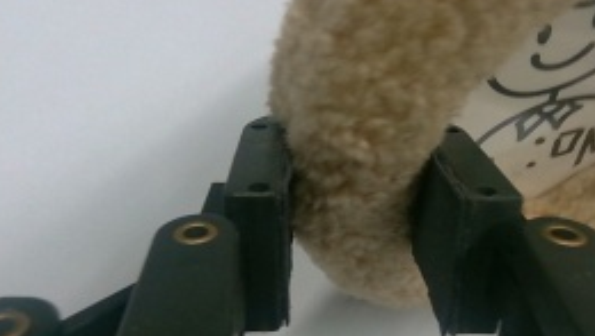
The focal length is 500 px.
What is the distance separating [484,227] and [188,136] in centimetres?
11.6

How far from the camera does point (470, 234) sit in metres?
0.082

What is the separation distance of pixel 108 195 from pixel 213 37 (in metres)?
0.077

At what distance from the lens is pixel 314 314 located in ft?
0.492

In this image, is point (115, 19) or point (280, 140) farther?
point (115, 19)

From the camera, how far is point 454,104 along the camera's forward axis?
0.092 metres

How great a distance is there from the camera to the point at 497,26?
0.082 metres

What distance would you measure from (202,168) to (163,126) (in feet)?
0.068

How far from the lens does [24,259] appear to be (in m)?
0.143

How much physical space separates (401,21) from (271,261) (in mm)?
47

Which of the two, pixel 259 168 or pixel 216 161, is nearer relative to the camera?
pixel 259 168

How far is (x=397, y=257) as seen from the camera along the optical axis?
0.373ft

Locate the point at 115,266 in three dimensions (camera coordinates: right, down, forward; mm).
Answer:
(-53, 29, 146)

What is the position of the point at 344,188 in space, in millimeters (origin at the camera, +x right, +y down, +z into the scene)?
(10, 4, 100)

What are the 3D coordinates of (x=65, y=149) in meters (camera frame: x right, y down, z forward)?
(-0.074, -0.006, 0.162)

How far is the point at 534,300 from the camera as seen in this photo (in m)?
0.069

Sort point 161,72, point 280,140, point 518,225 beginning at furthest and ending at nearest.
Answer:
1. point 161,72
2. point 280,140
3. point 518,225

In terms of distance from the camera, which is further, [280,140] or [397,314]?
[397,314]

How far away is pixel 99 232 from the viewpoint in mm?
150

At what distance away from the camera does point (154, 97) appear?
7.02 inches

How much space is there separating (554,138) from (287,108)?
0.098 meters

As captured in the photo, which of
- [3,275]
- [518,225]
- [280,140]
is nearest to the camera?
[518,225]

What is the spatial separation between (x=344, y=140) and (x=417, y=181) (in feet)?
0.060
